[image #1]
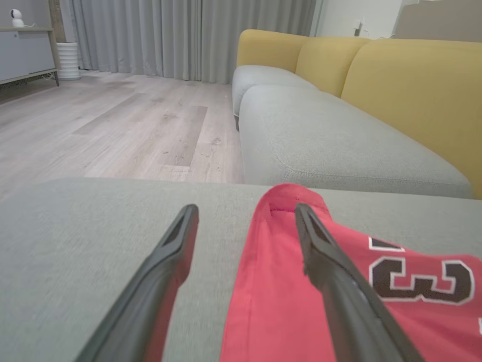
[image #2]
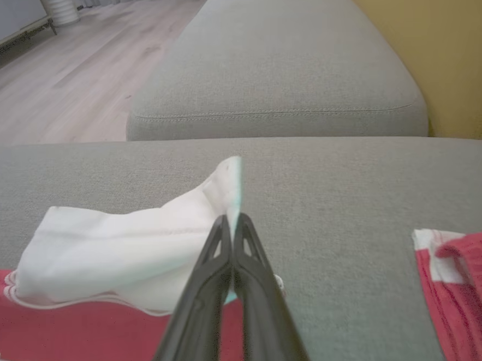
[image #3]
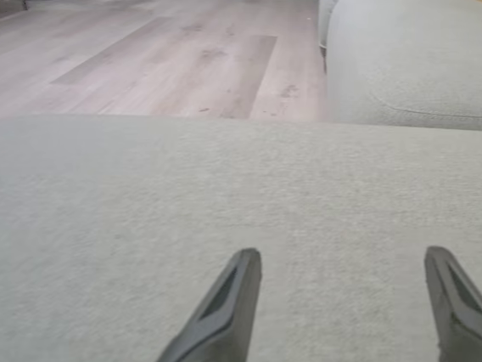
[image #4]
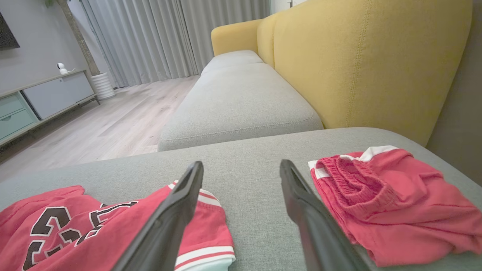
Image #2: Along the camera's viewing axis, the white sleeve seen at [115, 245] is 12 centimeters out.
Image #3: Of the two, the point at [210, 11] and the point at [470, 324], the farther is the point at [210, 11].
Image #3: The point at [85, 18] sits 261 centimeters from the camera.
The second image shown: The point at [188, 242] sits 12 centimeters from the camera.
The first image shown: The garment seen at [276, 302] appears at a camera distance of 20 centimeters.
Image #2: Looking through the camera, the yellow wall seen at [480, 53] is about 39 centimeters away.
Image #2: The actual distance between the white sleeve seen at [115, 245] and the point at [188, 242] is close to 4 centimeters.
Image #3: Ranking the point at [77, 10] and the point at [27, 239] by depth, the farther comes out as the point at [77, 10].
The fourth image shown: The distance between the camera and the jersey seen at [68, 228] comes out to 23 centimeters.
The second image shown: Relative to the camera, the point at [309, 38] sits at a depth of 59 centimeters.
